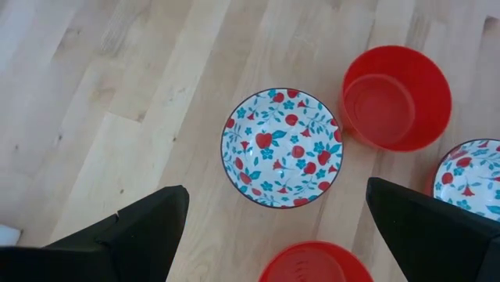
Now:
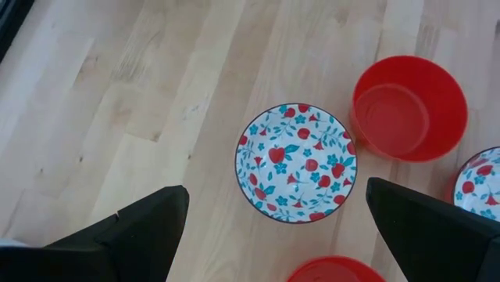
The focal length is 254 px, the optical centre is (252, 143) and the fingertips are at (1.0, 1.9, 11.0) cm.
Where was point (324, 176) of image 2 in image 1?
[310, 163]
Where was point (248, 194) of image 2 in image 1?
[233, 178]
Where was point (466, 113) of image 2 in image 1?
[450, 107]
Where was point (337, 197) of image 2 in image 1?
[322, 183]
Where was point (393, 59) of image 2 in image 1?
[384, 49]
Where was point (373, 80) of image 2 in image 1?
[363, 69]
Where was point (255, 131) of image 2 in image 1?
[243, 114]
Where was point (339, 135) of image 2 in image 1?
[327, 123]
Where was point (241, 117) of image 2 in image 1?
[229, 101]
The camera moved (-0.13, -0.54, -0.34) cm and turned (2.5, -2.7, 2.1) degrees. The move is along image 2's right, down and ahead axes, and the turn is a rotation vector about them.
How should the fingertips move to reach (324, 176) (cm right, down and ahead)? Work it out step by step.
Match in image 1: (310, 163)
Lens distortion: small
Without the rotation = (310, 163) rotated by (-2.5, 2.7, -2.1) degrees = (324, 172)
Disparity in y = 172 - 176 = -4 px, too small to triangulate
Depth by eye ~ 28.0 cm
Right of the camera = (x - centre x) * depth / focal length = (324 - 252) * 28.0 / 254 = 7.9 cm
Down from the camera = (y - centre y) * depth / focal length = (176 - 143) * 28.0 / 254 = 3.6 cm
From the fingertips = (right, down, depth) - fingertips = (7.9, 3.6, 28.0) - (1.0, 1.9, 11.0) = (6.9, 1.7, 17.0) cm
If I closed now, would that point be between the fingertips? no
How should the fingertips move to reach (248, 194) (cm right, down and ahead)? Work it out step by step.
Match in image 1: (233, 178)
Lens distortion: small
Without the rotation = (233, 178) rotated by (-2.5, 2.7, -2.1) degrees = (246, 190)
Disparity in y = 190 - 194 = -4 px, too small to triangulate
Depth by eye ~ 24.4 cm
Right of the camera = (x - centre x) * depth / focal length = (248 - 252) * 24.4 / 254 = -0.4 cm
Down from the camera = (y - centre y) * depth / focal length = (194 - 143) * 24.4 / 254 = 4.9 cm
From the fingertips = (right, down, depth) - fingertips = (-0.4, 4.9, 24.4) - (1.0, 1.9, 11.0) = (-1.4, 3.0, 13.4) cm
If I closed now, would that point be between the fingertips? no
